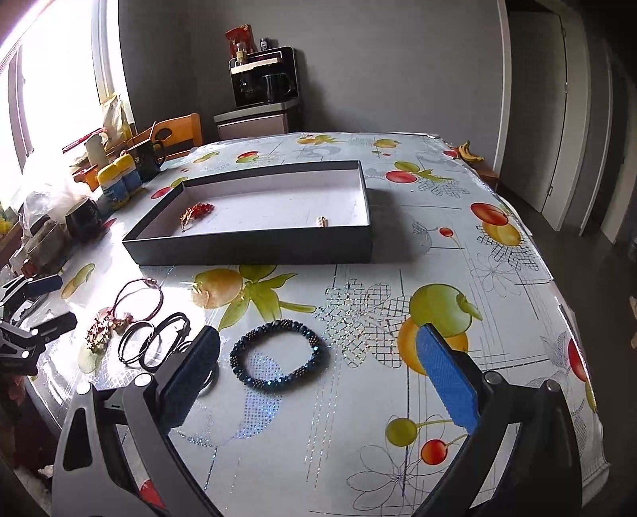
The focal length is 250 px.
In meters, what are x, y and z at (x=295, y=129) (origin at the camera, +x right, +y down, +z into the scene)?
(-0.113, -0.723, 1.212)

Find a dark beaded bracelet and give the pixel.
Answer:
(278, 353)

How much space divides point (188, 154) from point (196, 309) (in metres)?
0.720

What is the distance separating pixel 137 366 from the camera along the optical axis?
0.155m

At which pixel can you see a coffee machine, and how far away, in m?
(264, 78), 1.047 m

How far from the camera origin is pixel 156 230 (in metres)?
0.298

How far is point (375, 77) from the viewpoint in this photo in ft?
3.531

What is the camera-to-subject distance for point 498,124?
3.407ft

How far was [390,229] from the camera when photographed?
0.260 metres

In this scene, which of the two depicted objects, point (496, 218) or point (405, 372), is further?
point (496, 218)

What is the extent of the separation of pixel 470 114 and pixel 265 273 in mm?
1577

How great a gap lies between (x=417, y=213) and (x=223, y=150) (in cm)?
59.8

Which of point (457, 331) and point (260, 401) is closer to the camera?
point (260, 401)

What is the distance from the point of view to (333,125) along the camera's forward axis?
1329mm

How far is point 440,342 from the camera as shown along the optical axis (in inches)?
3.37

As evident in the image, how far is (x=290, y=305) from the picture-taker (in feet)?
0.645

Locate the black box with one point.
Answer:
(254,250)

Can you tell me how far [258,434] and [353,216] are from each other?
0.783 feet

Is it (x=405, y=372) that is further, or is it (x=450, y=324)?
(x=450, y=324)

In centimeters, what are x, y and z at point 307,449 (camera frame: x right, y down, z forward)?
(-0.5, 11.0, 11.1)
